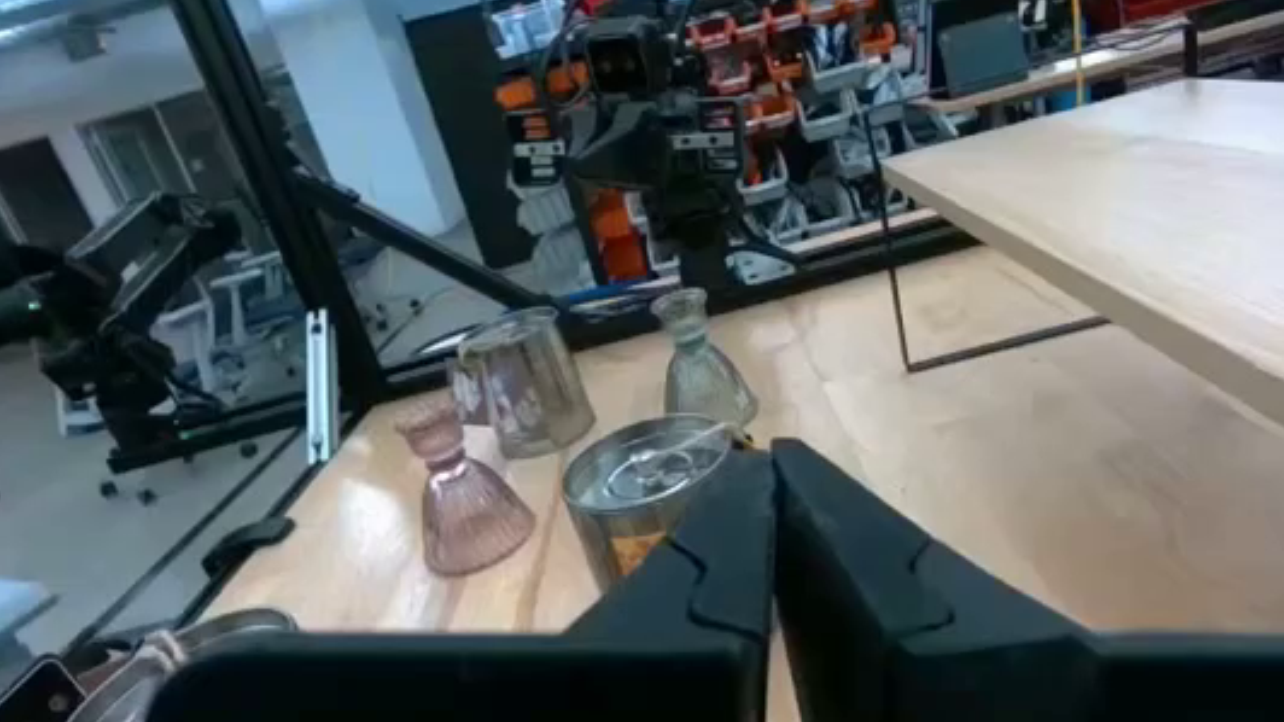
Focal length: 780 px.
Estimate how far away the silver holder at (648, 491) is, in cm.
34.0
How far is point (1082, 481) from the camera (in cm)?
38.1
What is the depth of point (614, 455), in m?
0.347
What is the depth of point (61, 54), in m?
3.758
